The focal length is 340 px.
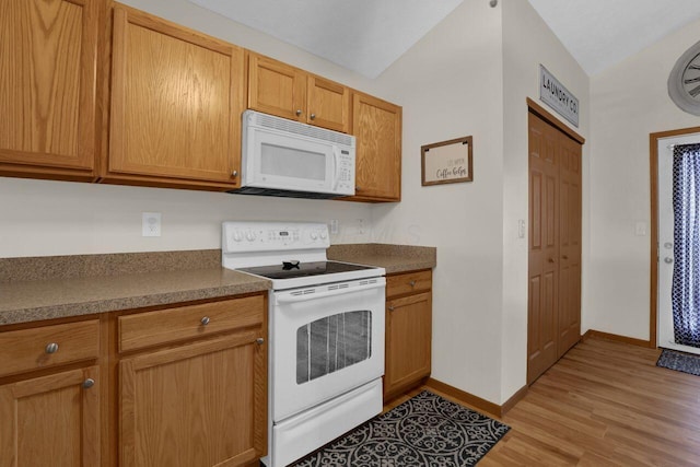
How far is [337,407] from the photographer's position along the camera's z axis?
180cm

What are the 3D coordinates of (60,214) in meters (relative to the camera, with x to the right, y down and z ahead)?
(-1.33, -0.09, 1.58)

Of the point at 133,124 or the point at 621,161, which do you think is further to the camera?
the point at 621,161

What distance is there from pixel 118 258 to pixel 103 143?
1.88ft

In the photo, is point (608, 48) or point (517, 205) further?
point (608, 48)

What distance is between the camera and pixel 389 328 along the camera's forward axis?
2119mm

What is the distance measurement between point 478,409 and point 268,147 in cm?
201

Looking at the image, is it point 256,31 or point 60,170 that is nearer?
point 60,170

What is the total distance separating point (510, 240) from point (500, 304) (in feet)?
1.31

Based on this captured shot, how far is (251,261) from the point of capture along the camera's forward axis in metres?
2.08

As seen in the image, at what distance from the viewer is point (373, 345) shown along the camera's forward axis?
77.5 inches

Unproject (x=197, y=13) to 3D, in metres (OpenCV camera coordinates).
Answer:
(-0.86, -1.23, 1.93)

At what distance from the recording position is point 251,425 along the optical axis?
152 centimetres

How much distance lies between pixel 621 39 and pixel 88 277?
4.27 meters

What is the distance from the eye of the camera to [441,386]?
2.34m

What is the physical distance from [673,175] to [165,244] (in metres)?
4.09

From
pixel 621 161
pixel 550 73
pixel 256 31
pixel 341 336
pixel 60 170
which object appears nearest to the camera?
pixel 60 170

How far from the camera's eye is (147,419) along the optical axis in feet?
4.11

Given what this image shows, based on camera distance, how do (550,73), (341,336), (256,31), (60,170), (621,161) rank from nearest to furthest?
(60,170)
(341,336)
(256,31)
(550,73)
(621,161)

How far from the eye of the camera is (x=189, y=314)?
52.0 inches

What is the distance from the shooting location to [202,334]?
1.36 m

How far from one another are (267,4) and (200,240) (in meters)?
1.43

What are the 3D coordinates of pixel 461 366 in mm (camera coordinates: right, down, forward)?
(726, 872, 2246)
